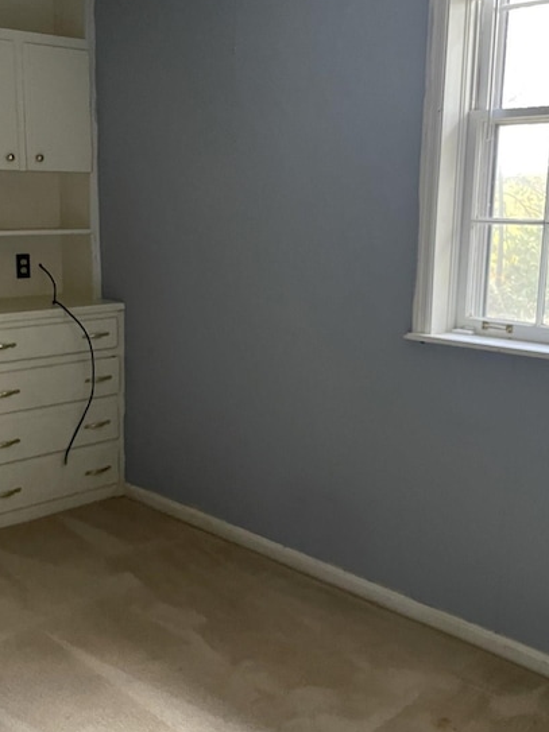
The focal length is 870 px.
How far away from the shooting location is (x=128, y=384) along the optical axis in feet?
13.2

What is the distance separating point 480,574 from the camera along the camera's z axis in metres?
2.81

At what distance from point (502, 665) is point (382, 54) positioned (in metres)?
1.95

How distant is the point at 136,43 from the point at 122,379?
4.86 feet

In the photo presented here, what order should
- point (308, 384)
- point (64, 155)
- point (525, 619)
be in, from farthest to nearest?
point (64, 155) > point (308, 384) > point (525, 619)

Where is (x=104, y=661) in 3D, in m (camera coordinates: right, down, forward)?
(-0.53, 0.91, 2.68)

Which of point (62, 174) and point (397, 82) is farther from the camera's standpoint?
point (62, 174)

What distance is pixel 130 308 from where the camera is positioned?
394 centimetres

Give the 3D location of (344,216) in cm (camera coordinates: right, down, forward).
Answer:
(24, -51, 301)

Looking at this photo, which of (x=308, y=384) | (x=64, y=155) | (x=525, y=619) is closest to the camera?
(x=525, y=619)

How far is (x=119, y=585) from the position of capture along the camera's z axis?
3186 mm

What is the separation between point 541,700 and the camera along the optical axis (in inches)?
99.8

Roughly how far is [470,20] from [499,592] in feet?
5.79

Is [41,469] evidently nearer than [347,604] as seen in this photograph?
No

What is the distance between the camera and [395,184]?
9.35 feet

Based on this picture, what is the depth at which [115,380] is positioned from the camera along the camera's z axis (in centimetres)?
401

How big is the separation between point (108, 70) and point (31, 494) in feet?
6.23

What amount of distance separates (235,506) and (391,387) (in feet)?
3.18

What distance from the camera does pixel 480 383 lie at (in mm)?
2740

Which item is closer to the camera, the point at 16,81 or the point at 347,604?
the point at 347,604

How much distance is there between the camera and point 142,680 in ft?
8.45

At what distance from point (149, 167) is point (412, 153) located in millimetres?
1347

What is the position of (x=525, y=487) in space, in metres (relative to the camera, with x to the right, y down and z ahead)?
(0.75, 0.37, 2.68)
